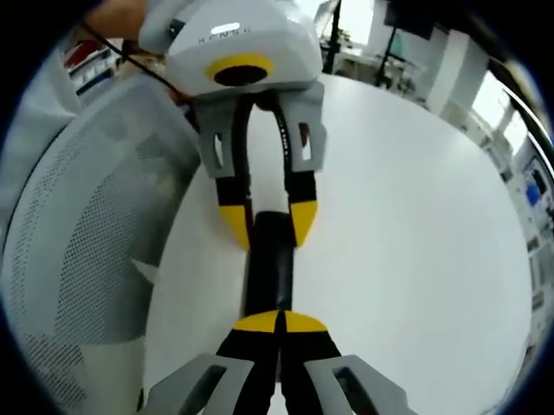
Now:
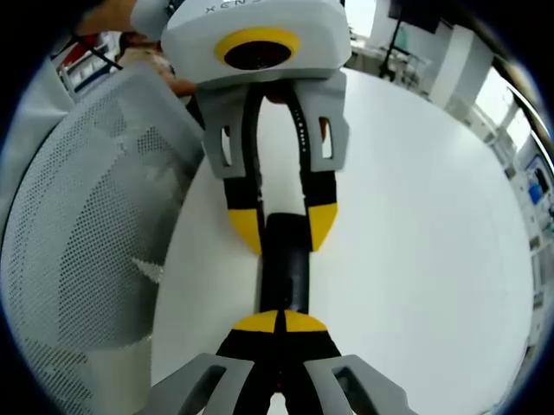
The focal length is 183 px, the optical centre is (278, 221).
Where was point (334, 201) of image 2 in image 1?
[314, 199]
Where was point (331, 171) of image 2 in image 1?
[311, 171]
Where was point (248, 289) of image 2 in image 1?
[236, 283]
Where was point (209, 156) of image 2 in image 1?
[203, 159]
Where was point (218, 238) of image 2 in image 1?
[211, 236]
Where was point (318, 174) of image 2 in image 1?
[298, 174]
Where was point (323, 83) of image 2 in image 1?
[302, 93]
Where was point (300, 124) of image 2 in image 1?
[283, 130]
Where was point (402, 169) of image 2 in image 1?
[391, 171]
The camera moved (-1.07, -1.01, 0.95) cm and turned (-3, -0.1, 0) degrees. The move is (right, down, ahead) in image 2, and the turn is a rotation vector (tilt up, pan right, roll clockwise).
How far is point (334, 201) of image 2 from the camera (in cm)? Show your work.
Match in image 1: (314, 199)
Lens distortion: small
Corrected for the turn = (314, 199) rotated by (3, 0.1, 0) degrees = (315, 189)
Disparity in x = 315 - 334 = -19 px
Pixels from centre = 315 - 278 = 37 px
Depth = (focal length * move right - pixels from centre * move ahead) / disparity = (183 * (-1.07) - 37 * 0.95) / (-19) = (-195.81 - 35.15) / (-19) = -230.96 / (-19) = 12.2 cm
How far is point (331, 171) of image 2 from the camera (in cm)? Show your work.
Match in image 1: (311, 171)
Lens distortion: small
Corrected for the turn = (311, 171) rotated by (3, 0.1, 0) degrees = (312, 161)
Disparity in x = 312 - 331 = -19 px
Pixels from centre = 312 - 278 = 34 px
Depth = (focal length * move right - pixels from centre * move ahead) / disparity = (183 * (-1.07) - 34 * 0.95) / (-19) = (-195.81 - 32.3) / (-19) = -228.11 / (-19) = 12.0 cm
